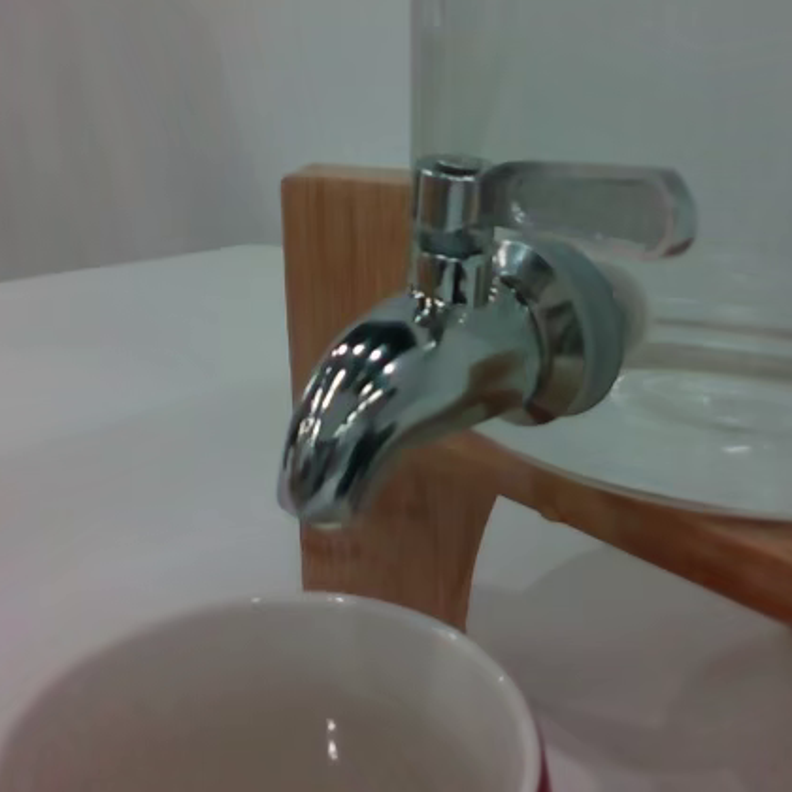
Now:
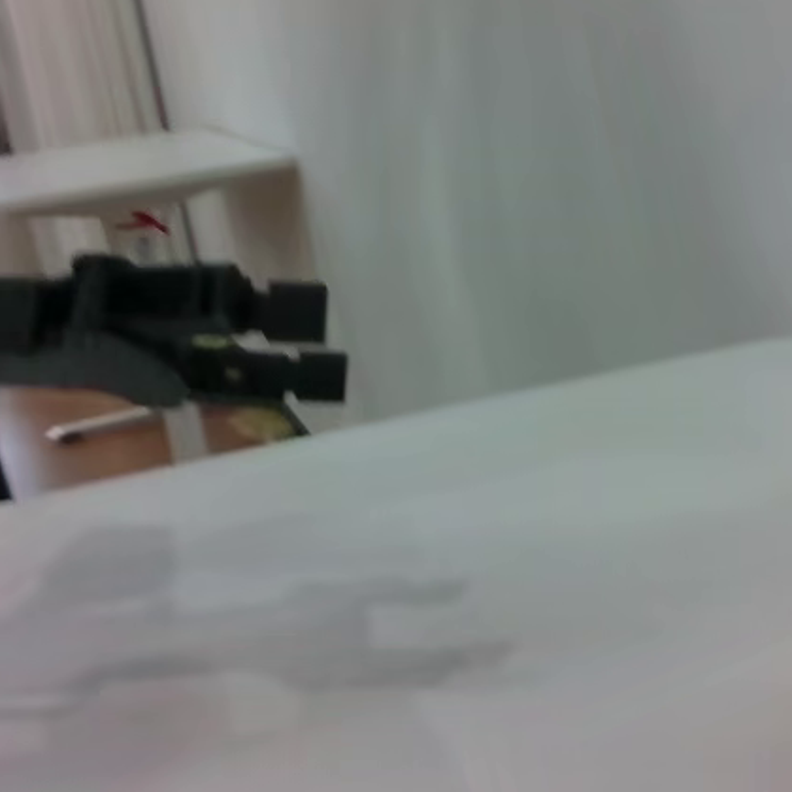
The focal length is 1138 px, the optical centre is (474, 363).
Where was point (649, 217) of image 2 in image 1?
[134, 118]
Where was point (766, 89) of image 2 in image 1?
out of view
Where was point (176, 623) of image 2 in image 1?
out of view
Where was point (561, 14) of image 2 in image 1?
out of view
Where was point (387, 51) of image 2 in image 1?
out of view
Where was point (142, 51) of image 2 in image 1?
out of view
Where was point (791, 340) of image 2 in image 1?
[263, 254]
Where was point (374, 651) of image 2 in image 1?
out of view
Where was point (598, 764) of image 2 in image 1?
out of view
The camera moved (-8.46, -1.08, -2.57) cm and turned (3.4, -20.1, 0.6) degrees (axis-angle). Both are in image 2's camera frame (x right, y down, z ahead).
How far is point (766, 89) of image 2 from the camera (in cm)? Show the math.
Same point in image 1: out of view, so can't triangulate
Estimated depth ≈ 74.1 cm
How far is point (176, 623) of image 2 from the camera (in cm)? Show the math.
Same point in image 1: out of view, so can't triangulate
Estimated depth ≈ 46.4 cm
